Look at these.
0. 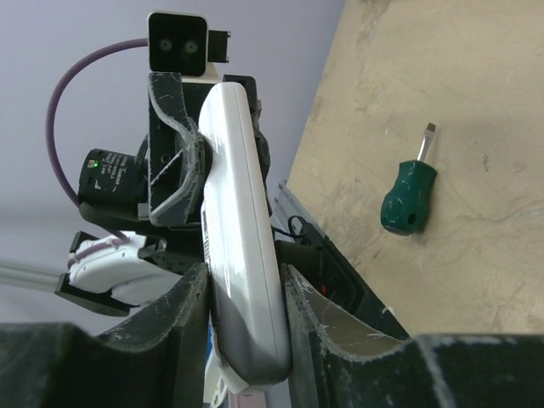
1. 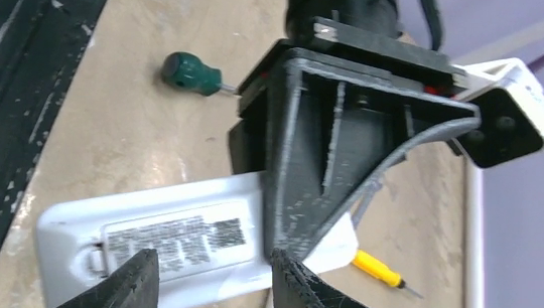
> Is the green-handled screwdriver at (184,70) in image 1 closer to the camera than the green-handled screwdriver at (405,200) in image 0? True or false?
False
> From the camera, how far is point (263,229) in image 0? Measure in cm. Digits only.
12.8
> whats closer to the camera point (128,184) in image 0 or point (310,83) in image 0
point (128,184) in image 0
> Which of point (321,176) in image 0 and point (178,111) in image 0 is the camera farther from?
point (321,176) in image 0
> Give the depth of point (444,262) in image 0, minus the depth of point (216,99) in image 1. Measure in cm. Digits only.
-18.2
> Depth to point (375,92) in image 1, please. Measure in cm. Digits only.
19.4
